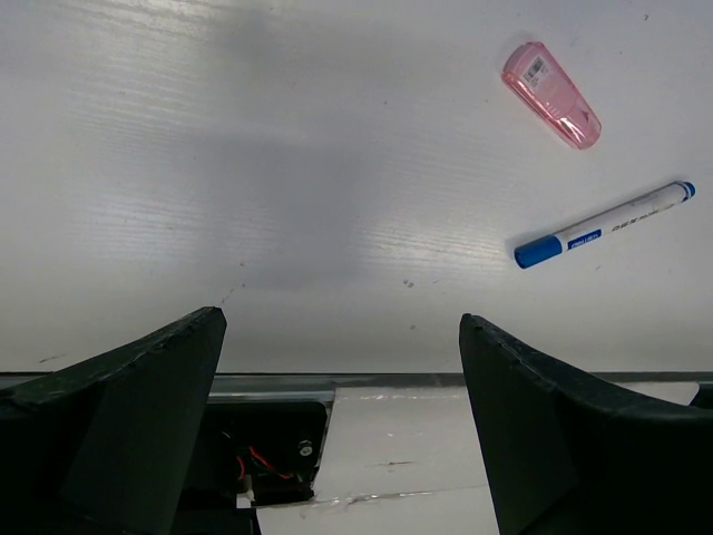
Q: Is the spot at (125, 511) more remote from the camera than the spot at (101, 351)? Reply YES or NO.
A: NO
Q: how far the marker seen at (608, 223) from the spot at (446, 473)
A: Approx. 28.1 cm
